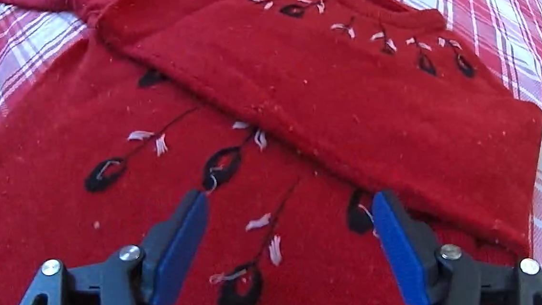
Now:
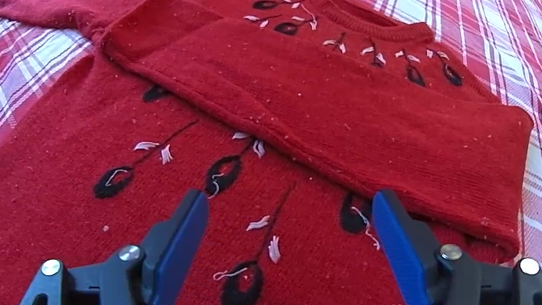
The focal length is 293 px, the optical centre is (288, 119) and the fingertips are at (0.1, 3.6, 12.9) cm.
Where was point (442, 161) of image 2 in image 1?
[453, 159]
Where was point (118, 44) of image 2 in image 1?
[114, 27]
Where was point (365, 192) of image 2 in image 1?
[373, 189]
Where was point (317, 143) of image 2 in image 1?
[323, 136]
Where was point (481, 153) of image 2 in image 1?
[493, 151]
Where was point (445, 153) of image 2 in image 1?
[456, 150]
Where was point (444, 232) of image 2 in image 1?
[455, 235]
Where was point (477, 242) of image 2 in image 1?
[487, 245]
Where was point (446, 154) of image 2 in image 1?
[457, 151]
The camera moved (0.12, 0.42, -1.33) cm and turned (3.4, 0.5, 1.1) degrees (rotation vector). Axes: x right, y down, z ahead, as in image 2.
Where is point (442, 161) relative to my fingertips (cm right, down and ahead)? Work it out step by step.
Same point in image 1: (453, 159)
Lens distortion: too large to triangulate
Estimated depth ≈ 17.1 cm
Right of the camera ≈ 10.0 cm
Down from the camera ≈ 2.7 cm
From the fingertips = (right, down, depth) - fingertips = (10.0, 2.7, 17.1) - (0.1, 3.6, 12.9) = (9.9, -0.9, 4.2) cm
Would the fingertips close on that exact spot? no
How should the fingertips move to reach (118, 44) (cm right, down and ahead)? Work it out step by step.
Same point in image 1: (114, 27)
Lens distortion: too large to triangulate
Estimated depth ≈ 21.3 cm
Right of the camera ≈ -14.5 cm
Down from the camera ≈ -6.4 cm
From the fingertips = (right, down, depth) - fingertips = (-14.5, -6.4, 21.3) - (0.1, 3.6, 12.9) = (-14.6, -10.0, 8.4) cm
Would the fingertips close on that exact spot? no
